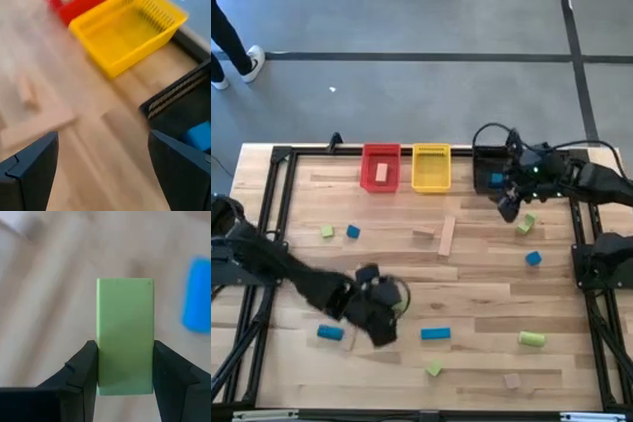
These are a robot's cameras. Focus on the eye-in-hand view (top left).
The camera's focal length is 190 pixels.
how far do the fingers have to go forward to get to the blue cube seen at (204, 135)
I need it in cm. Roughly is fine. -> 12 centimetres
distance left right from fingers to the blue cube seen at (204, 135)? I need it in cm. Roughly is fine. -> Right by 14 centimetres
